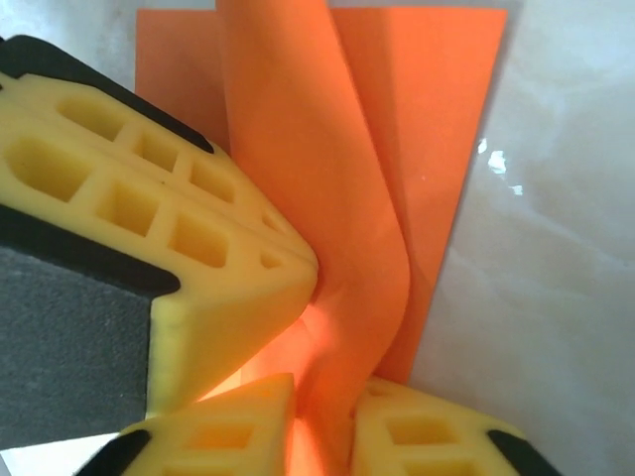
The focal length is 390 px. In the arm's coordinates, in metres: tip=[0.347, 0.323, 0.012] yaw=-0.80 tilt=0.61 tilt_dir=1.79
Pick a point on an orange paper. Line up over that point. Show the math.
Orange paper: pixel (353, 131)
Spot straight below the gripper: (320, 389)
Gap right in the image ≈ 0.012 m
Gap up in the image ≈ 0.058 m
Image right, in the arm's axes = (cos(yaw), sin(yaw)) = (cos(-0.80), sin(-0.80)) = (0.697, -0.717)
Image up, in the arm's axes = (-sin(yaw), cos(yaw)) = (0.717, 0.697)
Move = gap right × image right + gap up × image up = 0.012 × (0.697, -0.717) + 0.058 × (0.717, 0.697) = (0.050, 0.032) m
New position = tip + move = (0.347, 0.323) + (0.050, 0.032) = (0.397, 0.355) m
Distance to move = √(0.050² + 0.032²) = 0.059 m
Lined up before moving (within 0.02 m)? 0.059 ≥ 0.02, so no
